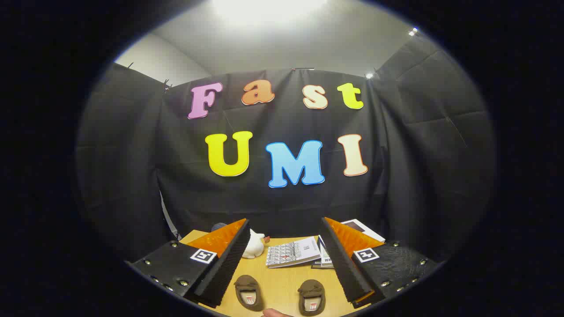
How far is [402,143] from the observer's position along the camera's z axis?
72.2cm

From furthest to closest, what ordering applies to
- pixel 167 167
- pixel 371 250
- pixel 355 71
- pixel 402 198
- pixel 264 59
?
pixel 264 59 → pixel 355 71 → pixel 167 167 → pixel 402 198 → pixel 371 250

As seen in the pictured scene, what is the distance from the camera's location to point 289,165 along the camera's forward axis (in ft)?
2.917

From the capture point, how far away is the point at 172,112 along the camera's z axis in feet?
2.871

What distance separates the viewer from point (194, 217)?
87.6cm

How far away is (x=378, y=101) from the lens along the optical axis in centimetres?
84.2

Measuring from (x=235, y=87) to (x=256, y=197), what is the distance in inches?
36.02

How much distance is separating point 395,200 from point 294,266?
0.785 m

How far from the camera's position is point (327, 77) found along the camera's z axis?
2.904 feet

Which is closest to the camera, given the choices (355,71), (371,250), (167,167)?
(371,250)

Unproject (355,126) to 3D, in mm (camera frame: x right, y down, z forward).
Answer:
(468, -298, 875)

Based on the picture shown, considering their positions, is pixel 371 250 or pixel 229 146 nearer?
pixel 371 250

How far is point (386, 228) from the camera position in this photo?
79.5cm

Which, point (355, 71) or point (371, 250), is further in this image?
point (355, 71)

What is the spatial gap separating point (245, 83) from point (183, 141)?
68.3 centimetres

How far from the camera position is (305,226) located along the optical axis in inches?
34.65

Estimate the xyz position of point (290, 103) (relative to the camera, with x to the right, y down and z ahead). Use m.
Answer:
(0.021, -0.466, 0.885)

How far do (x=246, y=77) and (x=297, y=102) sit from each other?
0.478 m

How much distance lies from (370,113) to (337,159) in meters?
0.475

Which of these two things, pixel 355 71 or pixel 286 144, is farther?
pixel 355 71

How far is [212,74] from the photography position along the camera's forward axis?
4.699ft

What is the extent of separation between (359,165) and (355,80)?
791 millimetres

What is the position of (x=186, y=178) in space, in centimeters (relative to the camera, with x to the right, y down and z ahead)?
(-74.4, 12.5, 88.2)
